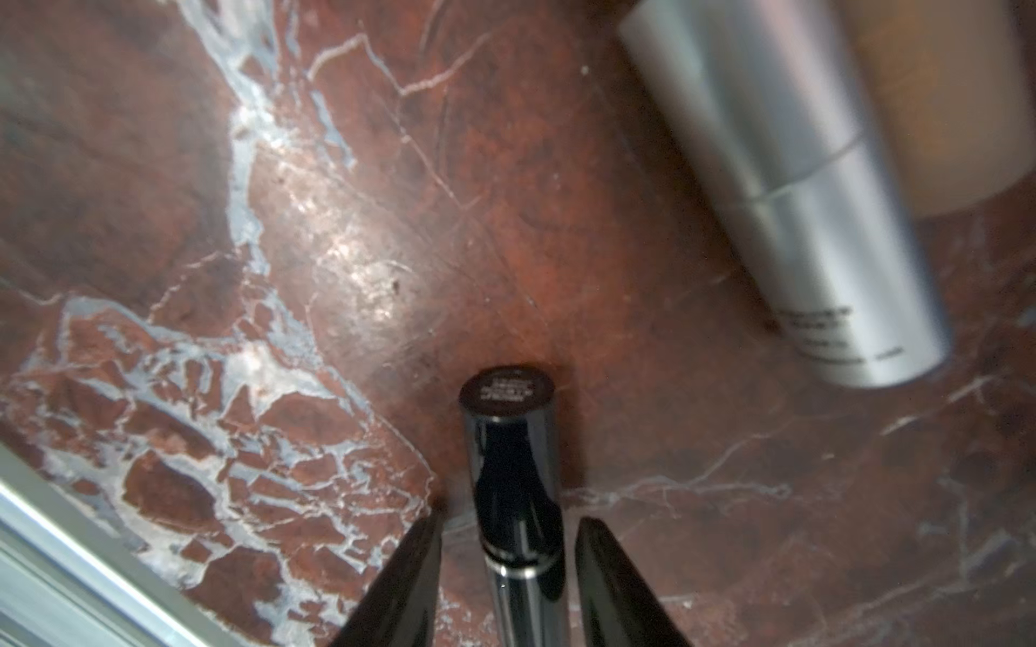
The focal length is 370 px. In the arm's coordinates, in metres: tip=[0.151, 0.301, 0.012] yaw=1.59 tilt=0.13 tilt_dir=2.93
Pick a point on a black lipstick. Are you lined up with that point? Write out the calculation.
Black lipstick: at (507, 447)
Where the gripper would land: (508, 533)
Gap right in the picture ≈ -0.001 m
Gap up in the picture ≈ 0.033 m
Picture right, in the arm's axes = (cos(yaw), sin(yaw)) = (cos(1.59), sin(1.59)) = (-0.019, 1.000)
Picture up, in the arm's axes = (-sin(yaw), cos(yaw)) = (-1.000, -0.019)
Move = gap right · picture right + gap up · picture up = -0.001 · (-0.019, 1.000) + 0.033 · (-1.000, -0.019) = (-0.033, -0.002) m
New position = tip + move = (0.151, 0.301) + (-0.033, -0.002) = (0.118, 0.299) m
Distance to move = √((-0.033)² + (-0.002)²) = 0.033 m
Lined up (within 0.02 m)? 0.033 ≥ 0.02, so no
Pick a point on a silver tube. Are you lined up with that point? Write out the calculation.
Silver tube: at (784, 195)
Where the gripper would land: (508, 533)
Gap right in the picture ≈ 0.042 m
Gap up in the picture ≈ 0.078 m
Picture right, in the arm's axes = (cos(yaw), sin(yaw)) = (cos(1.59), sin(1.59)) = (-0.019, 1.000)
Picture up, in the arm's axes = (-sin(yaw), cos(yaw)) = (-1.000, -0.019)
Move = gap right · picture right + gap up · picture up = 0.042 · (-0.019, 1.000) + 0.078 · (-1.000, -0.019) = (-0.079, 0.041) m
New position = tip + move = (0.151, 0.301) + (-0.079, 0.041) = (0.072, 0.342) m
Distance to move = √((-0.079)² + 0.041²) = 0.089 m
Lined up (within 0.02 m)? 0.089 ≥ 0.02, so no
